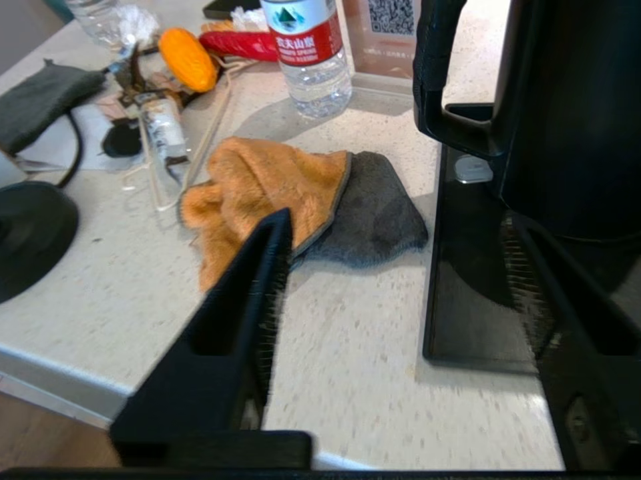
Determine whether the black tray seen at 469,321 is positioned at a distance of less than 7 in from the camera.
No.
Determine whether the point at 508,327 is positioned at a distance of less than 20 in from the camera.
Yes.
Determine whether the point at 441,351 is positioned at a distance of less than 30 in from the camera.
Yes.
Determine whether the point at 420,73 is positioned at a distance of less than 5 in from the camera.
No.
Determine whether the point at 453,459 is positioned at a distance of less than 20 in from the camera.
Yes.
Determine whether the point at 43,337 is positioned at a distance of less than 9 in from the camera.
No.
